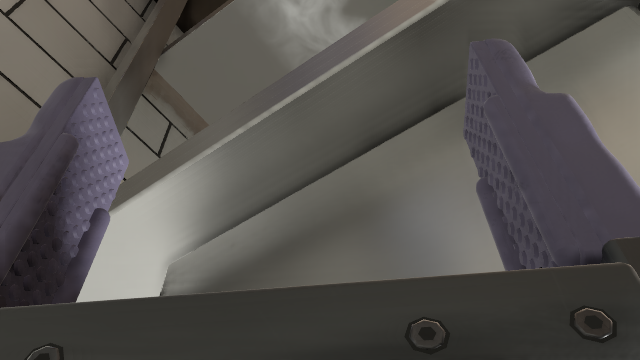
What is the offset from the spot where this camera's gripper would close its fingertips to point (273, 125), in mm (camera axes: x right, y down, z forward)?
(-22, -16, 220)

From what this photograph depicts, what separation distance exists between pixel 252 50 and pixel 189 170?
0.63 metres

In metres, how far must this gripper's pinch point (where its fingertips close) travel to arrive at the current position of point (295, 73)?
0.23

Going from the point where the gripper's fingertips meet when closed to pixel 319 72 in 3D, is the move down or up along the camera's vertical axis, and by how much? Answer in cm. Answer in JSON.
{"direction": "up", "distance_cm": 4.8}

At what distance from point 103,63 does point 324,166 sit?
0.69 m

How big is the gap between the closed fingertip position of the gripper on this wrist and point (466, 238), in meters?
0.14

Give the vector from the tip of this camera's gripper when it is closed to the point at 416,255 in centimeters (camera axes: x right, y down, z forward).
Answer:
(5.6, 5.7, 12.5)

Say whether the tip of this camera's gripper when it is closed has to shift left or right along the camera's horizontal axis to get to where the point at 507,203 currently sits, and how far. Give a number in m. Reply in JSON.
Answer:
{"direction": "right", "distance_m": 0.048}

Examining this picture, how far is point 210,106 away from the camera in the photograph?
105.0cm

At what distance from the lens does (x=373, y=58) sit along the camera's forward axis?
344 mm

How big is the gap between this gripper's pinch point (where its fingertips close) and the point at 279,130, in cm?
22.4

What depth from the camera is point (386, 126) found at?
0.37 metres

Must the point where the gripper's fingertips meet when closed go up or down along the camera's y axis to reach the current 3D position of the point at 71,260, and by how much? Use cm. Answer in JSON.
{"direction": "down", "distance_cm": 3.8}

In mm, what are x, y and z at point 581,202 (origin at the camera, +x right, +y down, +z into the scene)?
(42, 4, 90)

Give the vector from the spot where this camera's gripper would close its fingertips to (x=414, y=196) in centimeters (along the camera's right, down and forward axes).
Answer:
(6.0, 2.9, 15.6)

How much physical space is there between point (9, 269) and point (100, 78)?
0.90 metres

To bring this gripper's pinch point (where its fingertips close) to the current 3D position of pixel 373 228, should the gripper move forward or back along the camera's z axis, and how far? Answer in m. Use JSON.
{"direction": "forward", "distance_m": 0.159}

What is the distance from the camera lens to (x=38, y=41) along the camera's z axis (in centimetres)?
83.8

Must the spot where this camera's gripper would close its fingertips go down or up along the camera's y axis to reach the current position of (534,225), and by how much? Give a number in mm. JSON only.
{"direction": "down", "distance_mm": 28}

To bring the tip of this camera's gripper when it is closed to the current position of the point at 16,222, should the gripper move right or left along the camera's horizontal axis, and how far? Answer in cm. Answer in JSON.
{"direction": "left", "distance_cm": 4.6}
